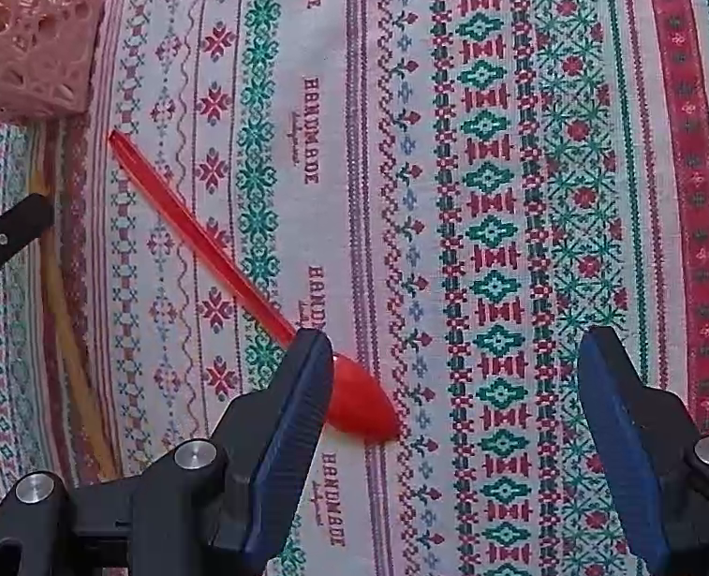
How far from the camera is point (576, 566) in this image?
0.180 m

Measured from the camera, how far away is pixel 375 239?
20.6 cm

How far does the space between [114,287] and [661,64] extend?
0.257 meters

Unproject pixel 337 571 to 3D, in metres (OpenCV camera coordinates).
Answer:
(-0.012, 0.120, 0.222)

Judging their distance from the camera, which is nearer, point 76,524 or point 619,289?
point 76,524

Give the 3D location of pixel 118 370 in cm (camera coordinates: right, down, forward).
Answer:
(-11.9, 4.4, 27.0)

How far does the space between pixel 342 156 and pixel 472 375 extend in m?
0.092

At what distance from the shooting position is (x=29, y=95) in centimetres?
24.4

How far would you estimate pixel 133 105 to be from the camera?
10.27 inches

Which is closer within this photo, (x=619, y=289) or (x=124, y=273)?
(x=619, y=289)

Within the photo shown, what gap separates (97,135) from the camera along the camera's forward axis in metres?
0.273

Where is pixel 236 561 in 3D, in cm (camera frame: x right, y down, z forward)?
(-1.8, 3.9, 7.3)

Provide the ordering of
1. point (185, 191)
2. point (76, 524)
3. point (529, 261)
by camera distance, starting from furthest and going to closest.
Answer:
point (185, 191) → point (529, 261) → point (76, 524)

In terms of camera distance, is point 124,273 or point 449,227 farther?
point 124,273

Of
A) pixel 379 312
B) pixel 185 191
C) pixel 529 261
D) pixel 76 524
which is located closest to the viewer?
pixel 76 524

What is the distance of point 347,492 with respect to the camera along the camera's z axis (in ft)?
0.713

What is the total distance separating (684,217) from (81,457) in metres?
0.313

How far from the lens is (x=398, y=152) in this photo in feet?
0.659

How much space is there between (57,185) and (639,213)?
0.289 m

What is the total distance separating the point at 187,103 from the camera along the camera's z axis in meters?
0.244

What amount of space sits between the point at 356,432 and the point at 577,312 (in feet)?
0.301

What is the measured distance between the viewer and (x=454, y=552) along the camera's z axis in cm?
20.0

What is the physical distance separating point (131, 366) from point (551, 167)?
0.210 metres
